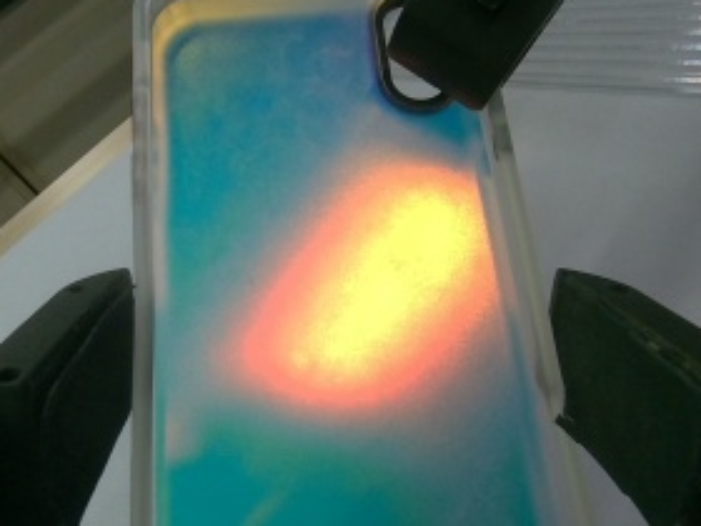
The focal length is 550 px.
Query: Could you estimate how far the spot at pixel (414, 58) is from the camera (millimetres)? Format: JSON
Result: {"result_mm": 92}
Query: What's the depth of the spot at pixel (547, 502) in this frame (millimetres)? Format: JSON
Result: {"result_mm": 84}
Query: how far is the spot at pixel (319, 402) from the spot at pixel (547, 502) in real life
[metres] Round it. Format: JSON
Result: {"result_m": 0.04}
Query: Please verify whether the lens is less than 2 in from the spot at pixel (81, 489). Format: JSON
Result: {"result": false}
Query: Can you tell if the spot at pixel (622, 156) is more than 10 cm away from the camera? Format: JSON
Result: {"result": true}
